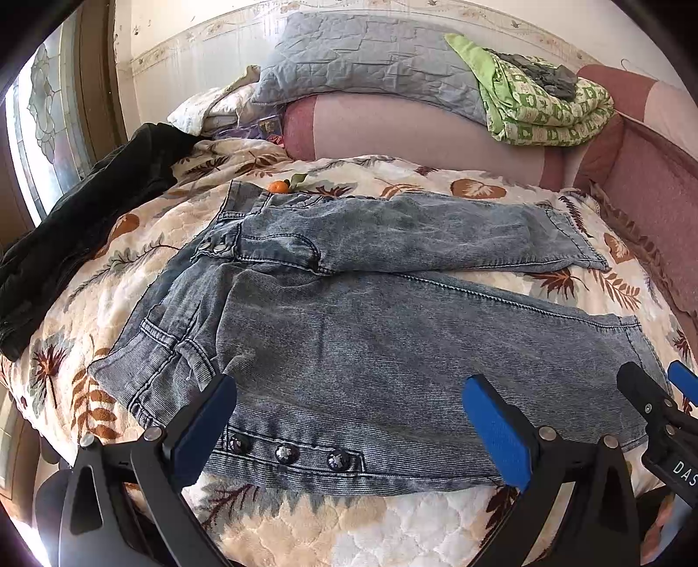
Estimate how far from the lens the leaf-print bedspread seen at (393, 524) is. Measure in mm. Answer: 122
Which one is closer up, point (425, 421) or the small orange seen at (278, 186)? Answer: point (425, 421)
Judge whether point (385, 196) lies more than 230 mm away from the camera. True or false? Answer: true
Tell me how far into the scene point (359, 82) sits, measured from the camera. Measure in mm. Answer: 485
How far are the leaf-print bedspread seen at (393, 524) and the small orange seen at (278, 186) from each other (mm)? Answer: 454
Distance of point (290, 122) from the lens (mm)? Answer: 577
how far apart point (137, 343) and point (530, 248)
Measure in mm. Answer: 450
